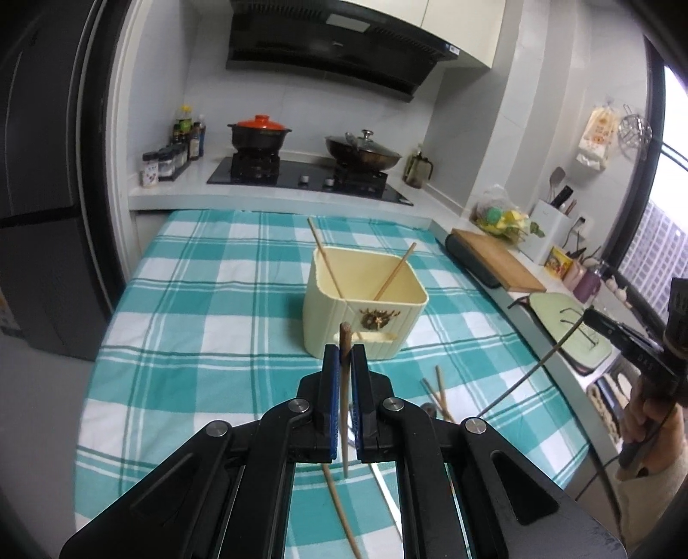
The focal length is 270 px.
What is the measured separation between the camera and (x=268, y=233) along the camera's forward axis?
652 millimetres

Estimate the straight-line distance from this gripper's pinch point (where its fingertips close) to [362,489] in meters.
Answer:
0.231

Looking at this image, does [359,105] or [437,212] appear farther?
[359,105]

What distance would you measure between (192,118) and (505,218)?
139.7cm

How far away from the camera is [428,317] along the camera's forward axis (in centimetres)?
52.7

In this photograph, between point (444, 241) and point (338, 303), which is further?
point (444, 241)

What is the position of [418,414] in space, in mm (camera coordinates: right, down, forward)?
(23, 39, 71)

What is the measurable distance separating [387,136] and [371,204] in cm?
62.9

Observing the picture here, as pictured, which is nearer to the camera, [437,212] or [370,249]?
[370,249]

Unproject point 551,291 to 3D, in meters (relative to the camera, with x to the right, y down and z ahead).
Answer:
(0.718, 0.023, 0.701)

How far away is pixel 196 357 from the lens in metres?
0.329

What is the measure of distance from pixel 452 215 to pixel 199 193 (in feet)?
3.106

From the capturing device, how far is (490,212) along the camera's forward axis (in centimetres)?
90.4

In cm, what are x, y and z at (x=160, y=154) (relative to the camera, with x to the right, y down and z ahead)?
(-56.6, -40.8, 61.2)

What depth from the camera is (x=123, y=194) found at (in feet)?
1.730

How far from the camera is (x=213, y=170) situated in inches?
33.17

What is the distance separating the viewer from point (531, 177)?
2.732ft

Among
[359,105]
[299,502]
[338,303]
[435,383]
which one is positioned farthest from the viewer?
[359,105]

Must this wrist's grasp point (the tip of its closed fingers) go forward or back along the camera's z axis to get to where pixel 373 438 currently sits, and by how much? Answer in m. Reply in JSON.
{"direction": "back", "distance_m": 0.065}

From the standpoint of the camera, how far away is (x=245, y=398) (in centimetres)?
30.3

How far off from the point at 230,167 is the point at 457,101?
106.9 centimetres

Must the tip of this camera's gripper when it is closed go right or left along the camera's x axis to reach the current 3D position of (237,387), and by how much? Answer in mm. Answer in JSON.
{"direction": "left", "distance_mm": 137}

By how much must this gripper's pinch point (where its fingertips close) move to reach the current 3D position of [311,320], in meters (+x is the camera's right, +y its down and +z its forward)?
(-0.040, 0.015, 0.230)

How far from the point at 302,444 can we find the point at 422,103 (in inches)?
59.37

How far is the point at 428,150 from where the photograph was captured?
3.997 ft

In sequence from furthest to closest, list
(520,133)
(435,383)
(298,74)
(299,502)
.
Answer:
(298,74), (520,133), (435,383), (299,502)
